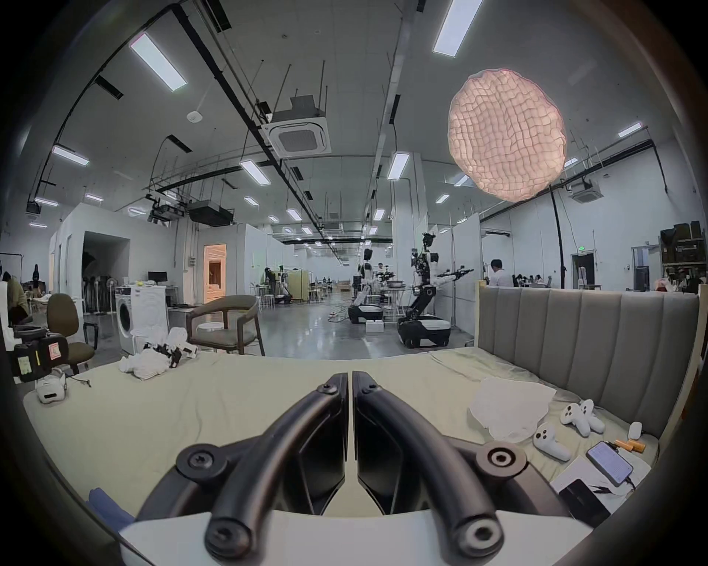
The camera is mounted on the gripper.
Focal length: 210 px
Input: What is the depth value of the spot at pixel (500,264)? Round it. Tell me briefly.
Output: Relative to the camera, the spot at pixel (500,264) sits at a depth of 10 feet.
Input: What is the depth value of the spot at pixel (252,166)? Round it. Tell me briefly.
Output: Relative to the camera, the spot at pixel (252,166) sits at a depth of 12 feet.
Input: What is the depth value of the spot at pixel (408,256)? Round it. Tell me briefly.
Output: Relative to the camera, the spot at pixel (408,256) sits at a depth of 20 feet.
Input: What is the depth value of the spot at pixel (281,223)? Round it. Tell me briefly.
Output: Relative to the camera, the spot at pixel (281,223) sits at a depth of 25 feet.
